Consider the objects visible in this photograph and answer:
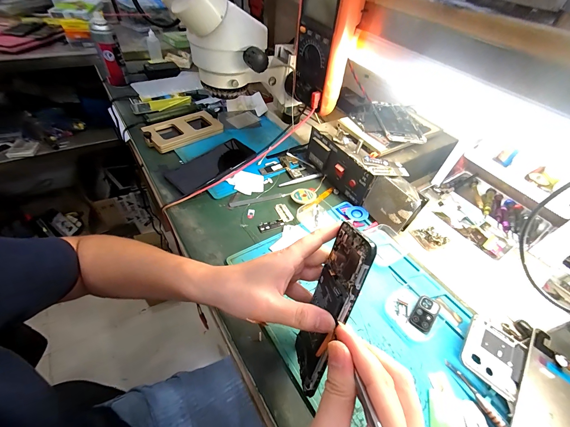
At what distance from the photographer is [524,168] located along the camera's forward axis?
1.460ft

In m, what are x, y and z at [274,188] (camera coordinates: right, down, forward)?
(-0.020, -0.048, 0.491)

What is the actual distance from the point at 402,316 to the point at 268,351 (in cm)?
18.3

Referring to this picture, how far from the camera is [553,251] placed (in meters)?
0.422

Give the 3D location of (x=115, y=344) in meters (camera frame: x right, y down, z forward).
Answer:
(-0.622, 0.479, 0.934)

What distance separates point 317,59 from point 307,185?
0.714 feet

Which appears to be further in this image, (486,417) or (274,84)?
(274,84)

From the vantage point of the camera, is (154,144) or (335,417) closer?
(335,417)

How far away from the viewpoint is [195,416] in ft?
1.395

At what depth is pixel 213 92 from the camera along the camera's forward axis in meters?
0.467

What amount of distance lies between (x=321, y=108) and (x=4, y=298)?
0.437 meters

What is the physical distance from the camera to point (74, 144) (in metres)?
0.874

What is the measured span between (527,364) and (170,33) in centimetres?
124.8

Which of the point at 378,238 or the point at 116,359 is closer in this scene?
the point at 378,238

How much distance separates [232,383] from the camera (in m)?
0.462

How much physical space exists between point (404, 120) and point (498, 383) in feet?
1.374

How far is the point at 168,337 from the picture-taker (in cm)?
97.6

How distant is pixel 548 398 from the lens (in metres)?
0.278

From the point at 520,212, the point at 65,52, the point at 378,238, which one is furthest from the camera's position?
the point at 65,52

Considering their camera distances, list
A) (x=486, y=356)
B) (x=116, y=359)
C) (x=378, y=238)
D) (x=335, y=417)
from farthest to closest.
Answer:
(x=116, y=359), (x=378, y=238), (x=486, y=356), (x=335, y=417)

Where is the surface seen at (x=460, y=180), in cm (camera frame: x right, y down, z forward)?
(38.2, -7.2, 55.5)

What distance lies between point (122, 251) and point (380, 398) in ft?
0.990

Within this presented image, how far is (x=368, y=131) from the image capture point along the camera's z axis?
0.459 meters
